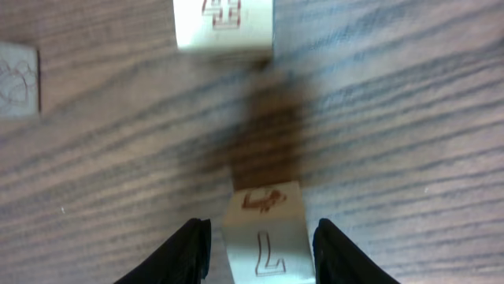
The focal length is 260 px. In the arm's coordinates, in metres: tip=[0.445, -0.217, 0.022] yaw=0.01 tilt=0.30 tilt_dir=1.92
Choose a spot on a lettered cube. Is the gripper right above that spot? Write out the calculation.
Lettered cube: at (268, 206)
Spot straight below the gripper: (250, 233)
Gap right in the picture ≈ 0.006 m
Gap up in the picture ≈ 0.010 m
Picture right, in the arm's axes = (cos(yaw), sin(yaw)) = (cos(0.01), sin(0.01)) = (1.000, 0.010)
Picture up, in the arm's axes = (-sin(yaw), cos(yaw)) = (-0.010, 1.000)
Move = gap right × picture right + gap up × picture up = 0.006 × (1.000, 0.010) + 0.010 × (-0.010, 1.000) = (0.006, 0.010) m
Target = tip + move = (0.445, -0.217) + (0.006, 0.010) = (0.451, -0.207) m
Length of the move = √(0.006² + 0.010²) = 0.012 m
Lined up (within 0.02 m)? 0.012 < 0.02, so yes
